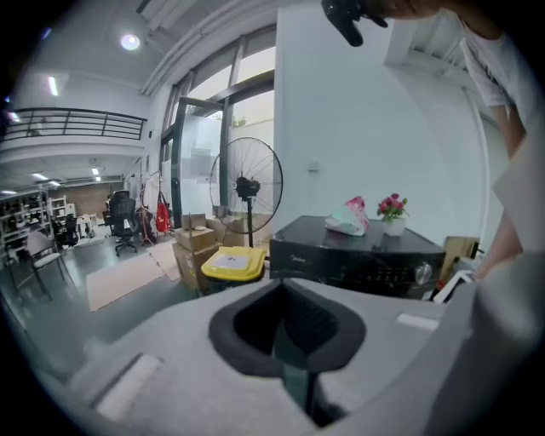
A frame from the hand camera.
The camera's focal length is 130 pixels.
Which one is less deep in the scene, the spot at (228, 196) or the spot at (335, 277)?

spot at (335, 277)

Which object lies further away from the lens, the spot at (174, 191) or the spot at (304, 266)?

spot at (174, 191)

which is deeper the spot at (171, 274) or the spot at (159, 192)

spot at (159, 192)

How far away from the viewer does the spot at (212, 249) sit in m? Roughly is fine.

1.1

Between the spot at (171, 274) and the spot at (212, 249), what's the distance in m? Roughly is fine.

0.8

Measure the straight-line distance from the spot at (174, 191) to the spot at (159, 192). [m] Roughly is fine.

1.2

Please give distance of the spot at (335, 277) from the spot at (304, 266). [m] Roughly is fine.

0.1

